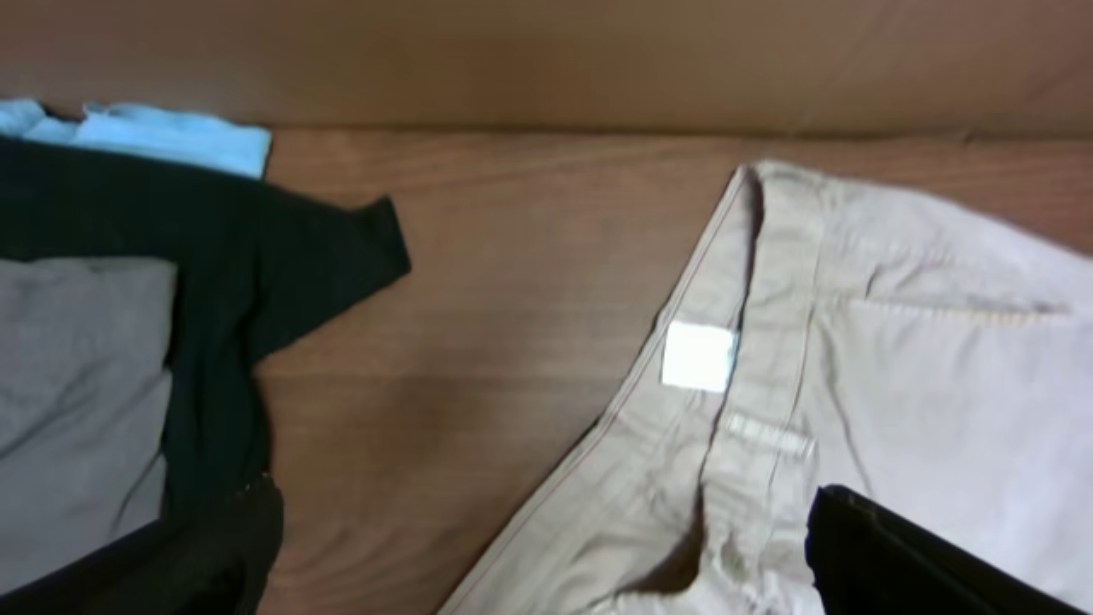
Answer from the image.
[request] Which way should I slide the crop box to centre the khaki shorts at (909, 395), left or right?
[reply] Right.
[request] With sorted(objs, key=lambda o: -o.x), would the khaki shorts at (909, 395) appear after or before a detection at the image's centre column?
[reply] Before.
